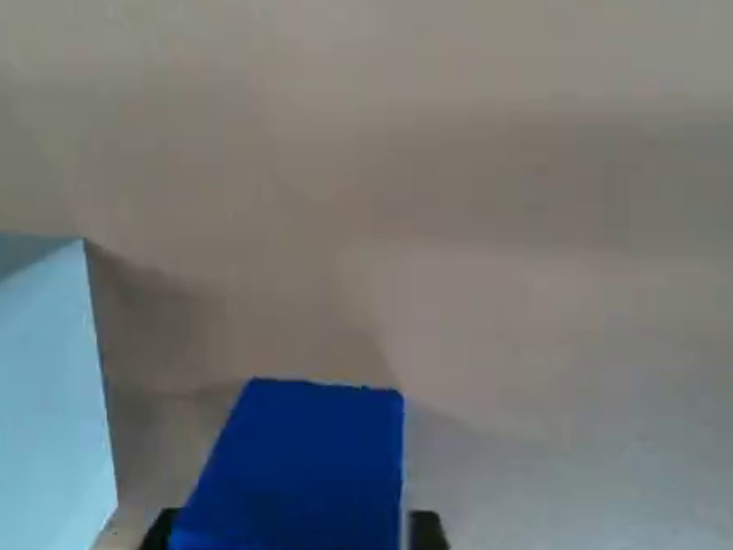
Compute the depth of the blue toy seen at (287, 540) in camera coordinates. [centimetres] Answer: about 12 cm
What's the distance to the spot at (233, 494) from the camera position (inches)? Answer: about 5 in
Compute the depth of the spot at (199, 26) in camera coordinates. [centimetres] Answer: about 16 cm
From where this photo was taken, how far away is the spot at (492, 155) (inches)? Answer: about 6 in
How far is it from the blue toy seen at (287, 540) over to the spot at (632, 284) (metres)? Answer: about 0.11 m
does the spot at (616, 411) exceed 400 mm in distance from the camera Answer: no
